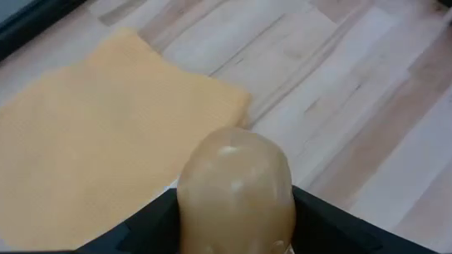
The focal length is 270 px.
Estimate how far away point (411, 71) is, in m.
0.286
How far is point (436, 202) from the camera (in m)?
0.248
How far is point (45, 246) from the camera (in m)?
0.225
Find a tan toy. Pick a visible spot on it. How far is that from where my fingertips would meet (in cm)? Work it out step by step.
Where the fingertips would meet: at (231, 199), depth ≈ 11.0 cm
Tan toy: at (234, 207), depth ≈ 8.5 cm
Forward = object depth − fingertip depth = 8.5 − 11.0 = -2.5 cm
Right of the fingertips ≈ -0.1 cm
Down from the fingertips ≈ -0.2 cm
Straight-line distance = √(forward² + right² + down²) = √((-2.5)² + (-0.1)² + (-0.2)²) = 2.5 cm
